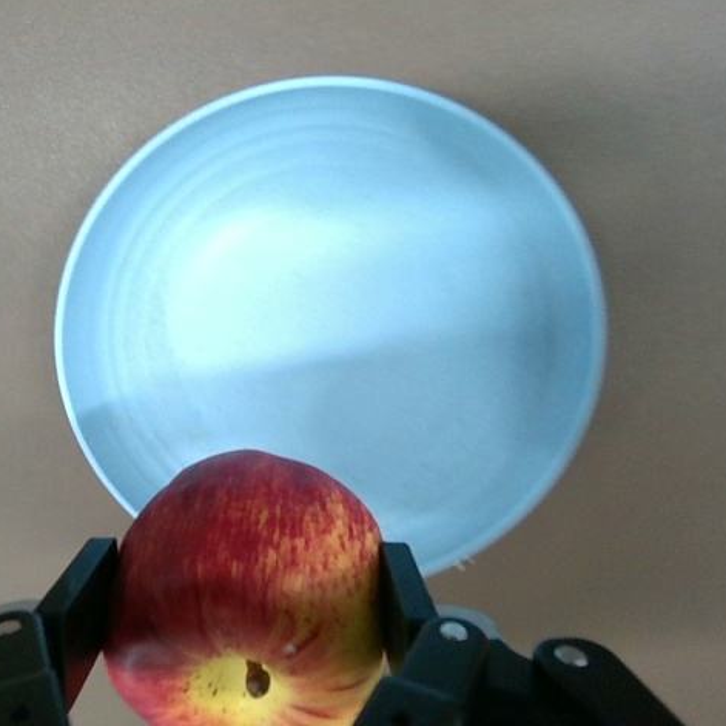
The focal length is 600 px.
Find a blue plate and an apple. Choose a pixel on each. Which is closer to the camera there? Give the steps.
Blue plate: pixel (330, 275), depth ≈ 22.9 cm
Apple: pixel (244, 621), depth ≈ 12.3 cm
Comparison: 12.3 < 22.9
Answer: apple
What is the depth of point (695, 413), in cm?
24.8
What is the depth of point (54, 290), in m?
0.24
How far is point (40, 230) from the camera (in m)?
0.23
